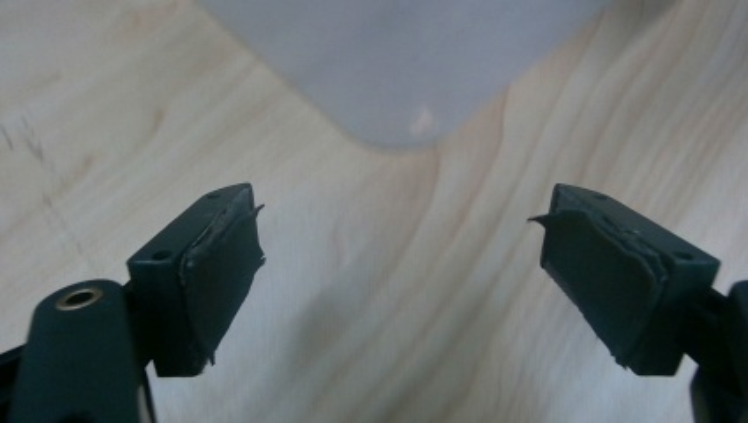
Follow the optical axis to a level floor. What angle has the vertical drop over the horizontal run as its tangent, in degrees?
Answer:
62
